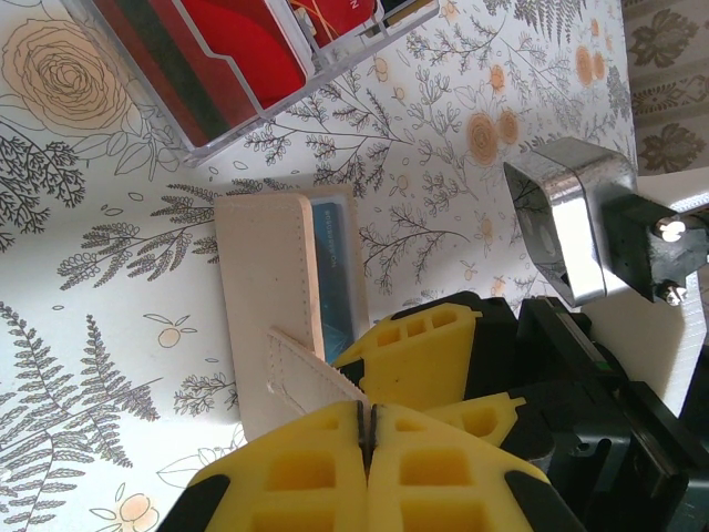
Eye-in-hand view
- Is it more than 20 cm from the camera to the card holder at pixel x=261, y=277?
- Nope.
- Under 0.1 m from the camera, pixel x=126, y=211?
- Nope.
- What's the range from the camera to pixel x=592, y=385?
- 12.6 cm.
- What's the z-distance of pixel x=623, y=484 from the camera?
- 11.8 cm.
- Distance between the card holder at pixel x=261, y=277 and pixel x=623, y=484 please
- 12.2 cm.
